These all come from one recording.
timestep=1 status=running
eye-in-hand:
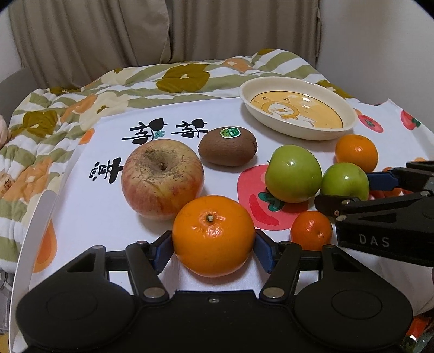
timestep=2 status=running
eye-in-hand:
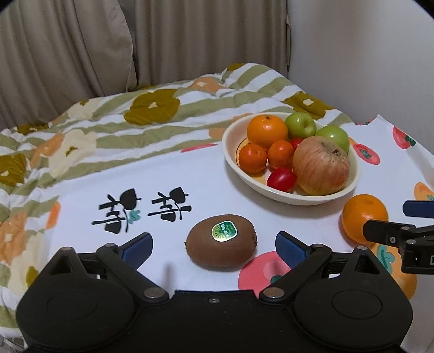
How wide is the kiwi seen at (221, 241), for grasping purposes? Approximately 6.4cm.
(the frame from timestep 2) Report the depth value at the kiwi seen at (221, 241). Approximately 16.6cm.
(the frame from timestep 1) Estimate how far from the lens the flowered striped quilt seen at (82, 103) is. Approximately 80.8cm.
